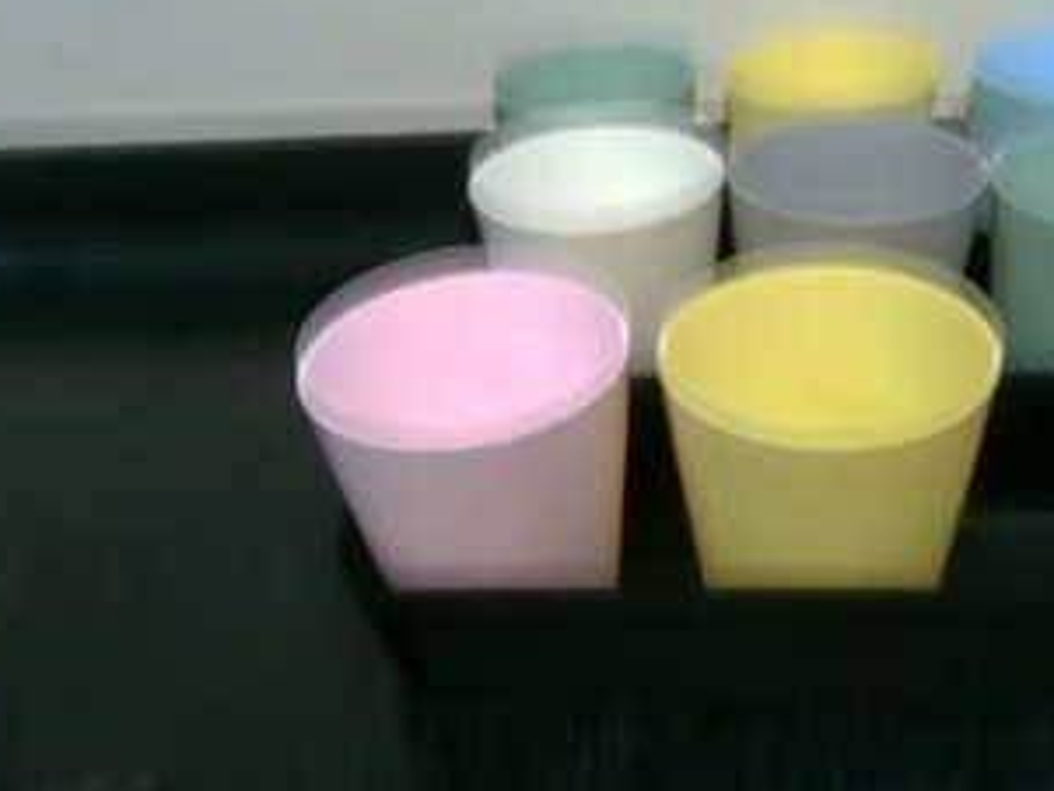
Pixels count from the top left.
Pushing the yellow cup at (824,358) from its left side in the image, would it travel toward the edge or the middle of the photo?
The edge.
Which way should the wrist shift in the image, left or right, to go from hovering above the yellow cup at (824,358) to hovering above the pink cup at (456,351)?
Left.
